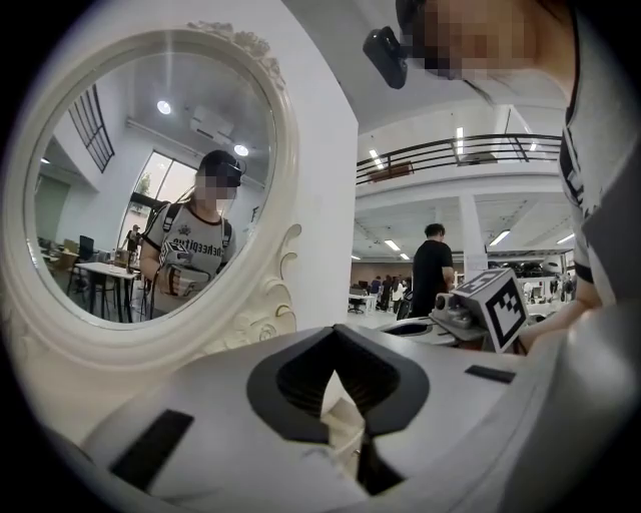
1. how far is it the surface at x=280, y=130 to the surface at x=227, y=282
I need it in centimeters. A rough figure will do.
32
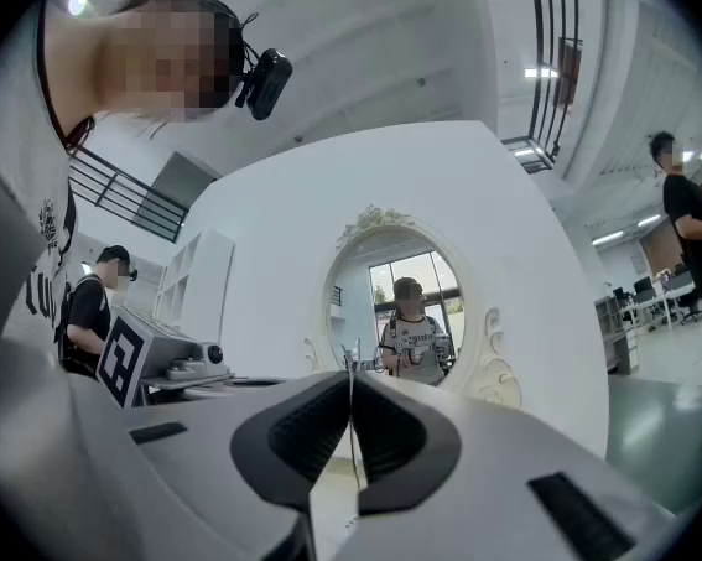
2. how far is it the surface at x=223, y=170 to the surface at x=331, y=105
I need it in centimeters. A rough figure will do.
281
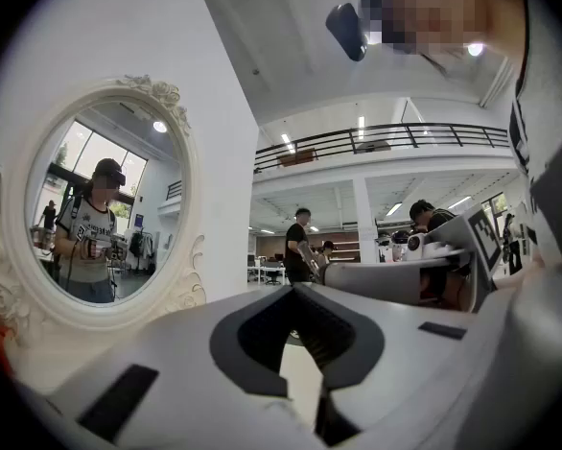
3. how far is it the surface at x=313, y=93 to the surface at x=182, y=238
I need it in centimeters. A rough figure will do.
268
